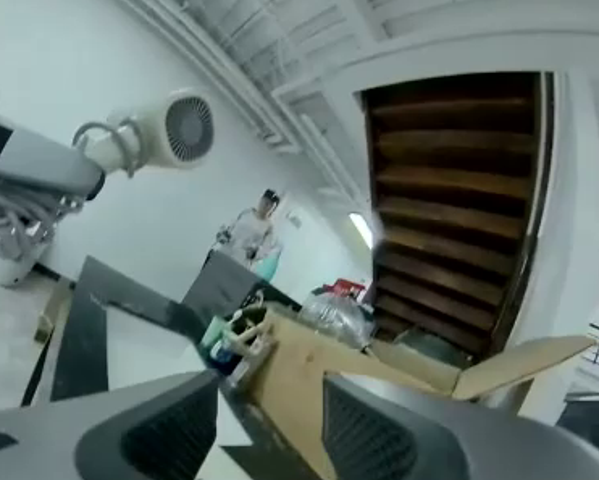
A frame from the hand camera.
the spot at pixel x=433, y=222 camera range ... 6 ft.
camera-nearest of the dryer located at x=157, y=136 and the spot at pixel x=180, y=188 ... The dryer located at x=157, y=136.
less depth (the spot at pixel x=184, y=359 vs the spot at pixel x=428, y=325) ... The spot at pixel x=184, y=359.
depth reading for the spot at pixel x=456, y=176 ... 5 ft.
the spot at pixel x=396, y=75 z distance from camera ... 5 ft.
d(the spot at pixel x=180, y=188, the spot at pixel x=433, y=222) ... 8 ft.
